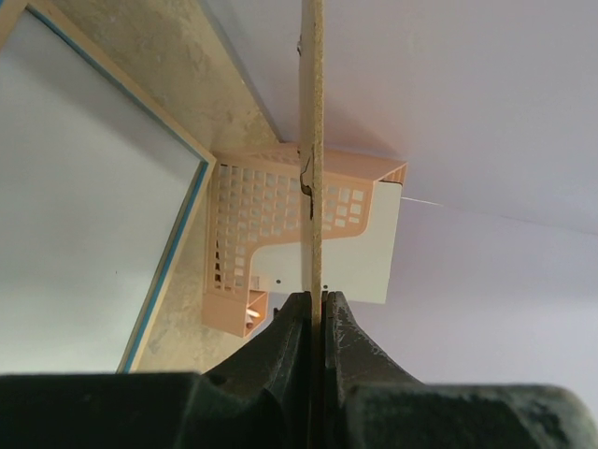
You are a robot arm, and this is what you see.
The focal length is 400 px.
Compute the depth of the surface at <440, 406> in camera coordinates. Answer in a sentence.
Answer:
Along the camera's viewing axis, the surface at <440, 406> is 3.0 centimetres out.
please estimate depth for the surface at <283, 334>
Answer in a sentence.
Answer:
The camera sees the surface at <283, 334> at a depth of 9.7 centimetres.
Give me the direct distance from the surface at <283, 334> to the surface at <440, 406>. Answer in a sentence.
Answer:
The 3D distance between the surface at <283, 334> and the surface at <440, 406> comes to 6.9 centimetres.
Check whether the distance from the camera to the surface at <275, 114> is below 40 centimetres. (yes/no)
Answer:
No
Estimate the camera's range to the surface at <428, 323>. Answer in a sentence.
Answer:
From the look of it, the surface at <428, 323> is 90.0 centimetres from the camera.
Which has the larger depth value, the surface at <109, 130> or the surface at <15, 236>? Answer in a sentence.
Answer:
Between the surface at <109, 130> and the surface at <15, 236>, the greater distance from the camera belongs to the surface at <109, 130>.
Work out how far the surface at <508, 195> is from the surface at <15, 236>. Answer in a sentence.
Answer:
The distance of the surface at <508, 195> from the surface at <15, 236> is about 84.1 centimetres.
